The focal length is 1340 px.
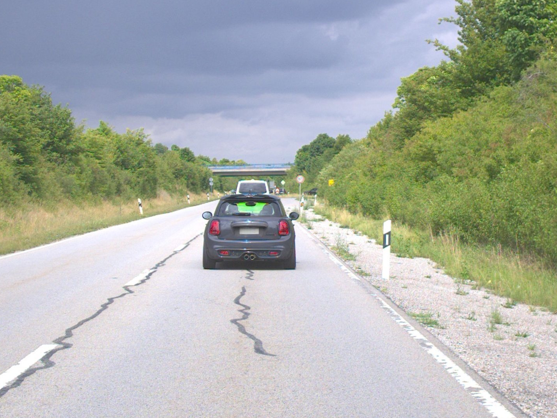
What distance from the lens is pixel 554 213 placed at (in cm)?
2432

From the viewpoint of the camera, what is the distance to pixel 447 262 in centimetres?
3055

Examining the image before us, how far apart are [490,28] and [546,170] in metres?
30.1

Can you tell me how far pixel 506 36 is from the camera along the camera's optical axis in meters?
58.6

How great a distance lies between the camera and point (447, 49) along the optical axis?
193 feet

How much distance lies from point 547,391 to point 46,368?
417 centimetres

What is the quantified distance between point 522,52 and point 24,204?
21354 mm

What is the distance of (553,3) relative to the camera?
1918 inches

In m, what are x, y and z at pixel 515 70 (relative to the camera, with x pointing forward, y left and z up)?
(58.09, -10.29, 5.95)

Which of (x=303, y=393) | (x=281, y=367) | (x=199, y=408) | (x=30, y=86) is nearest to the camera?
(x=199, y=408)

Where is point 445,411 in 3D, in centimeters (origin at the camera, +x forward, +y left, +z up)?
(911, -114, -137)

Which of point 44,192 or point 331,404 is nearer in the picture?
point 331,404

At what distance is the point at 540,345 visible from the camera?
1358cm

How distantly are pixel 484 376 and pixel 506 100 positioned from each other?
39045 mm

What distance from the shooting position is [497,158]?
118ft

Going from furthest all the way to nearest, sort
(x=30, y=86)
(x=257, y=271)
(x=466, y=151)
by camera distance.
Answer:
(x=30, y=86) > (x=466, y=151) > (x=257, y=271)

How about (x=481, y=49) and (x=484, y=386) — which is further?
(x=481, y=49)

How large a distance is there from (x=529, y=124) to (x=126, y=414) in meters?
35.0

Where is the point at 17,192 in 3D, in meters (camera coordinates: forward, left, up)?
(54.48, 10.63, 0.67)

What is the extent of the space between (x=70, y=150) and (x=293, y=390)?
7006 centimetres

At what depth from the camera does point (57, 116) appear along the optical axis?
2889 inches

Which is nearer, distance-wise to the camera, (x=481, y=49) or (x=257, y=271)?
(x=257, y=271)

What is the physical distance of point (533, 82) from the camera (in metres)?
48.9
